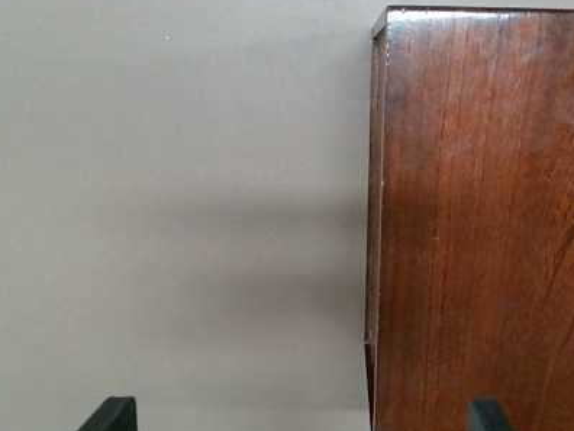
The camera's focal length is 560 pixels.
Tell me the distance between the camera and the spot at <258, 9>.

approx. 54.9 centimeters

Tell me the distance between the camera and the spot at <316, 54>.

approx. 55.4 centimeters

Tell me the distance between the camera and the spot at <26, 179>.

approx. 61.6 centimeters

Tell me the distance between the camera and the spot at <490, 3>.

approx. 52.7 centimeters

